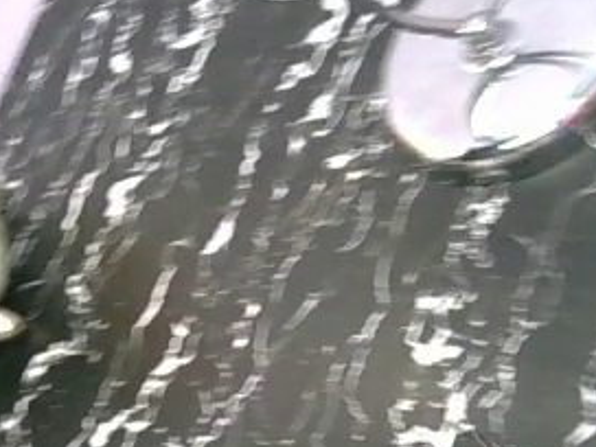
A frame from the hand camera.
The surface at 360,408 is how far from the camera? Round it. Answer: 0.48 m.
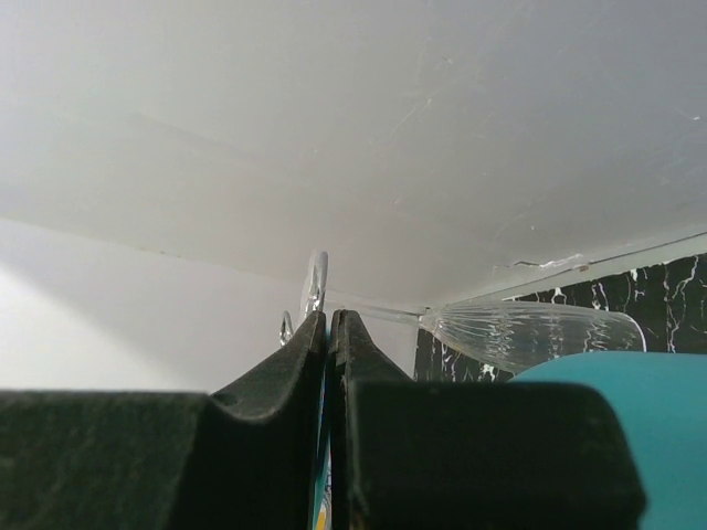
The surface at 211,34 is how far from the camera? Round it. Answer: 0.29 m.
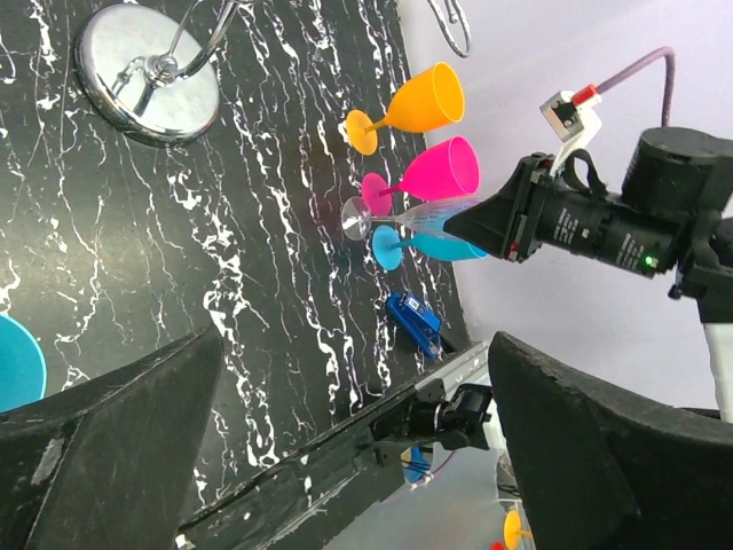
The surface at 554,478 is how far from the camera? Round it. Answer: 0.10 m.
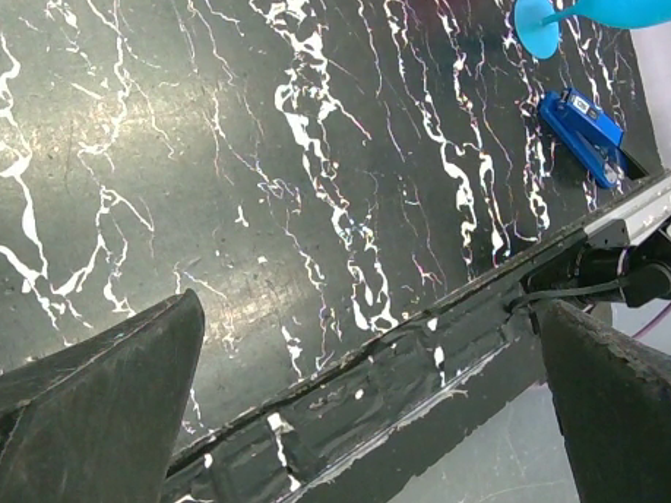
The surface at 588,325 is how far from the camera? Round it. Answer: 0.11 m.
